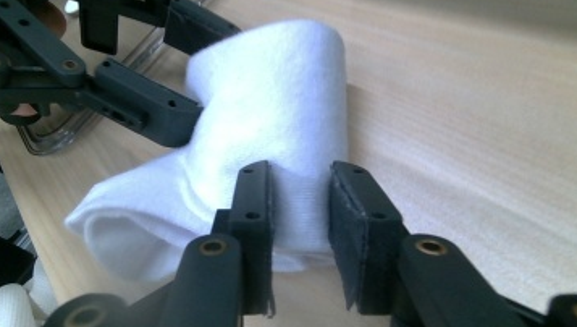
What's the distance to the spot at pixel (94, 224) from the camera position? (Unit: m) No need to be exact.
It's roughly 0.11 m from the lens.

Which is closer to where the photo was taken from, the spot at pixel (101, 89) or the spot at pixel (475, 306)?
I'd say the spot at pixel (475, 306).

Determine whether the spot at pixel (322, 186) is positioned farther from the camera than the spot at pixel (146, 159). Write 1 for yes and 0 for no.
0

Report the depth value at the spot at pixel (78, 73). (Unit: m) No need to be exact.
Estimated at 0.11 m.

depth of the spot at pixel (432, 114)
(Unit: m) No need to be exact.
The camera is 0.13 m from the spot at pixel (432, 114).

